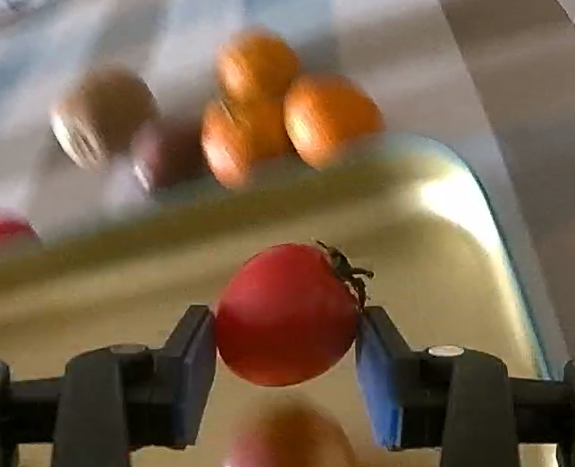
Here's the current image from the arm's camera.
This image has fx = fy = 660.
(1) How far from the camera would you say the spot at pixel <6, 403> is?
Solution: 8.3 centimeters
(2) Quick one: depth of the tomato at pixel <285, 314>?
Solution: 12.9 centimeters
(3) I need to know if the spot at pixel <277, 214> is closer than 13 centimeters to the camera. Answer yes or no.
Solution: no
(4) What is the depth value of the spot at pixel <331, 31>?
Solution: 37.3 centimeters
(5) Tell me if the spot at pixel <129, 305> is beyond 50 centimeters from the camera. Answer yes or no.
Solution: no
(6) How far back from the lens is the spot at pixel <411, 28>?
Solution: 34.7 centimeters
